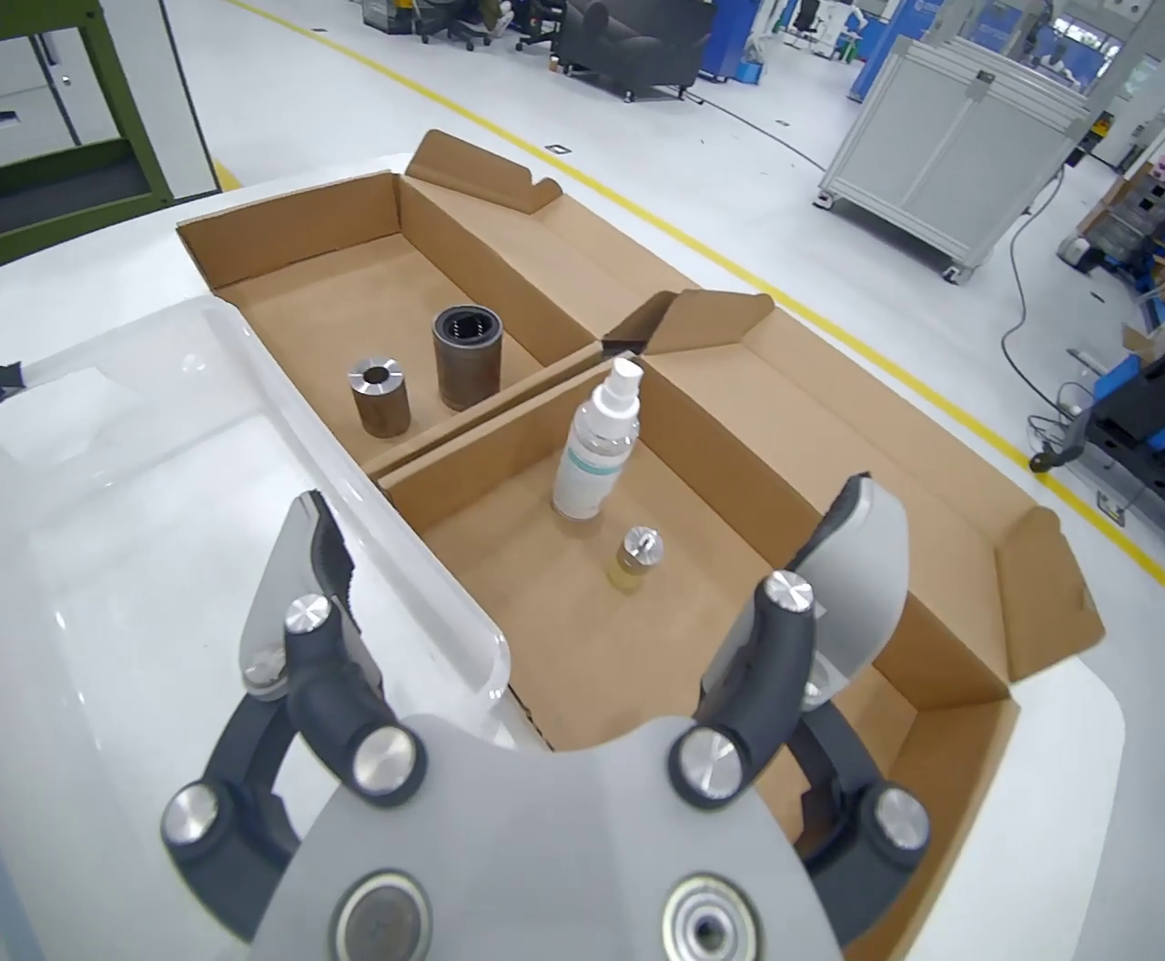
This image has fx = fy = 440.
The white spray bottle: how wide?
1.6 inches
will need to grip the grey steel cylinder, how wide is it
1.4 inches
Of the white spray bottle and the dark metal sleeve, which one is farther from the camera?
the dark metal sleeve
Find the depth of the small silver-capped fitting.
10.6 inches
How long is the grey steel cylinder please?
2.4 inches
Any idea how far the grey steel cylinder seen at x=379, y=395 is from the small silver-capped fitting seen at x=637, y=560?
8.2 inches
